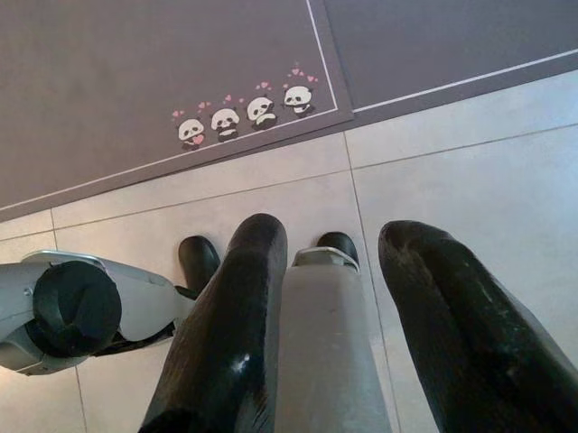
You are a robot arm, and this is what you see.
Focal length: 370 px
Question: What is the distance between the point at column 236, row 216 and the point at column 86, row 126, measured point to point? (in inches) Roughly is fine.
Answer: Roughly 13in.

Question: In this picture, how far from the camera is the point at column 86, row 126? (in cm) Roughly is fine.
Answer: 69cm from the camera.

